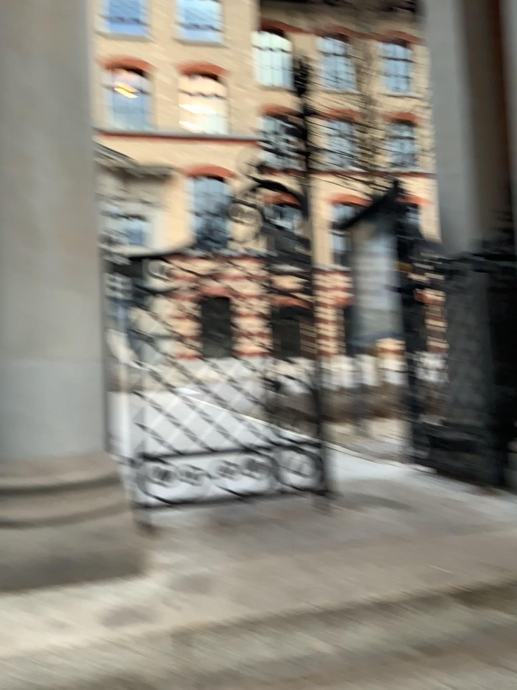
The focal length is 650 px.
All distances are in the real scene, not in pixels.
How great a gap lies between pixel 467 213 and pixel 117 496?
7.45 feet

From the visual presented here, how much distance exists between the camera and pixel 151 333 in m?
2.68

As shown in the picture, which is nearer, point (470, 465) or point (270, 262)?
point (270, 262)

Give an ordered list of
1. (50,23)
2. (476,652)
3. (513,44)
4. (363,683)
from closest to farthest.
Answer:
(363,683)
(476,652)
(50,23)
(513,44)

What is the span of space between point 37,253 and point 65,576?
0.96 m

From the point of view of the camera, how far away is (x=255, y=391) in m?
2.76

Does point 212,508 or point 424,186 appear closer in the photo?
point 212,508

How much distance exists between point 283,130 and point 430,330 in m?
1.33

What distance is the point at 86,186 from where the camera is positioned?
214 centimetres

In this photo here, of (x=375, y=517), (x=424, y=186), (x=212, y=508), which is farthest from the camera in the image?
(x=424, y=186)

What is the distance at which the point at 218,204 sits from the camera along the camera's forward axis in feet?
9.09

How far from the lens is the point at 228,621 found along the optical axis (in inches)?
64.1

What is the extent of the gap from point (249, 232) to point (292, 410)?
78 cm

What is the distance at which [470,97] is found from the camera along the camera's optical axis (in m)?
3.36

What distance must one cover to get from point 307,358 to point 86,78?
139 centimetres

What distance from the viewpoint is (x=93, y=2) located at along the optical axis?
2.27 metres

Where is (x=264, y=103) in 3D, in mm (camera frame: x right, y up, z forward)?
(28, 1044, 2811)

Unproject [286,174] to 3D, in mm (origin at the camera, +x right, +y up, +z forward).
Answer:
(121, 745, 2838)

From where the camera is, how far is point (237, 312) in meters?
2.76

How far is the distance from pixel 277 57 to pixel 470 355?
1712mm

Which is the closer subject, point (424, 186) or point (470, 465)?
point (470, 465)

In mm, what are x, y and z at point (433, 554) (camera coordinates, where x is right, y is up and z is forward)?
(531, -634, 1985)

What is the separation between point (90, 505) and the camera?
6.69ft
